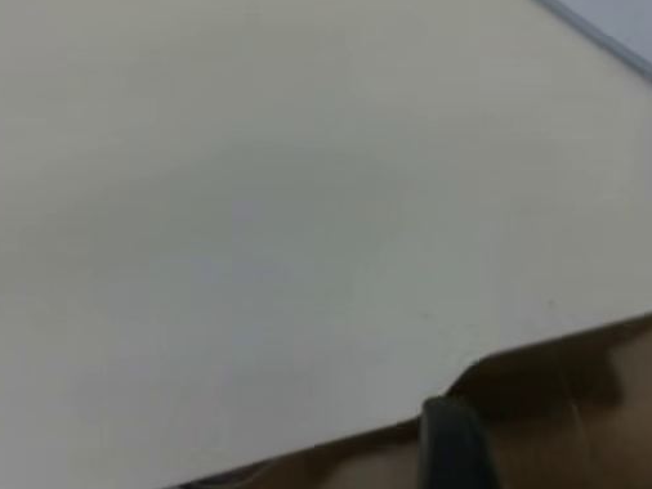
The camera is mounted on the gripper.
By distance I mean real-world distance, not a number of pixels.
Q: The point at [431, 360] is how far from the point at [574, 332]?
A: 85 millimetres
Q: need distance the point at [211, 333] to the point at [460, 236]
A: 158 millimetres
Q: Based on this photo, what's the distance between the point at [427, 101] and the point at [62, 138]?
A: 226 millimetres
Q: Is the point at [574, 332] at less than 300 millimetres from the camera? (Y/N)
A: N
Q: Work out how far the point at [427, 101] is from the camera's viewpoint.
A: 499 millimetres
Q: Need depth of the point at [211, 333] from the camera.
A: 453 millimetres
Q: What depth does the camera see the point at [62, 138] at?
A: 486 millimetres
